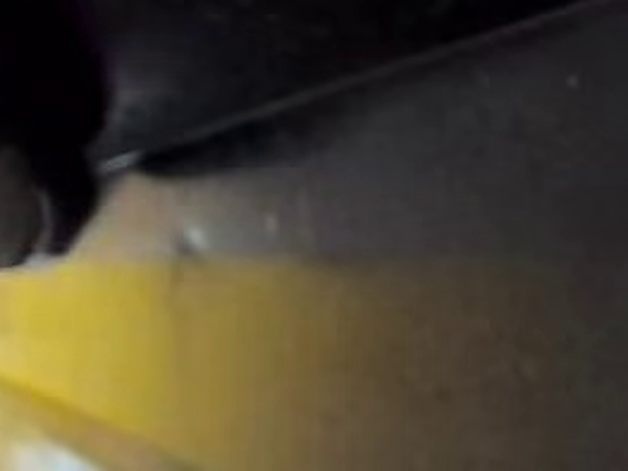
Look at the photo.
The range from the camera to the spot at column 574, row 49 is 4.9cm.
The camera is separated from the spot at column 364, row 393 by 5.9cm.
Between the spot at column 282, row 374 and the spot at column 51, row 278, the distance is 5.0cm.
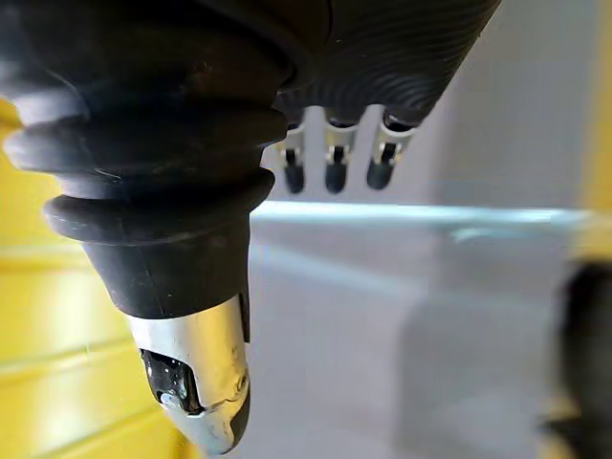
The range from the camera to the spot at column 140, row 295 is 7.1cm.
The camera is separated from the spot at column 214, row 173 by 6.2cm.
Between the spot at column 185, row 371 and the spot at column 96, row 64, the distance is 7.6cm.
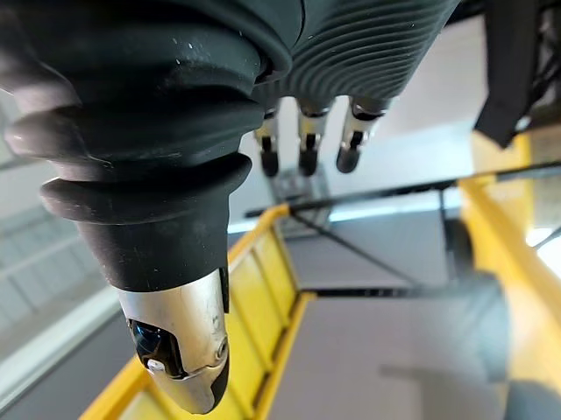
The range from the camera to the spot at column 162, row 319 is 8.1cm.
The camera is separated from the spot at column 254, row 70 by 7.0cm.
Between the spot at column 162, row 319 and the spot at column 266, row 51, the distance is 8.2cm.
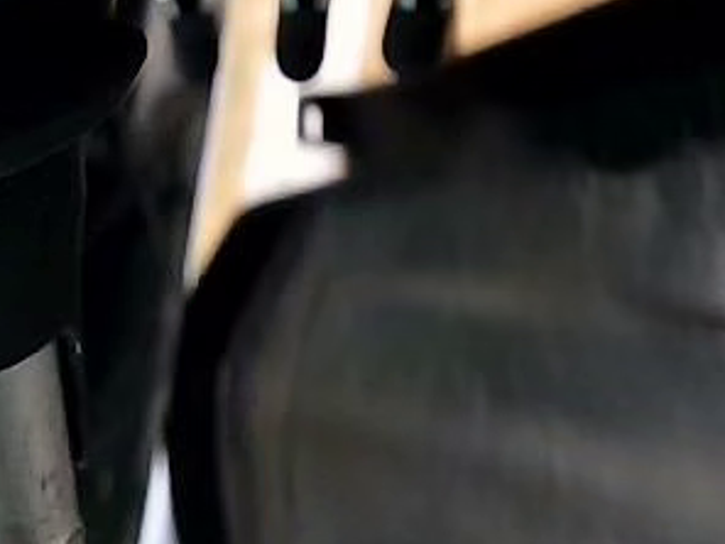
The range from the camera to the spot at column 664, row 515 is 19.5cm.
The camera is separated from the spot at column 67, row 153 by 6.9cm.
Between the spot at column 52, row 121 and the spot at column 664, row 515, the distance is 17.8cm.
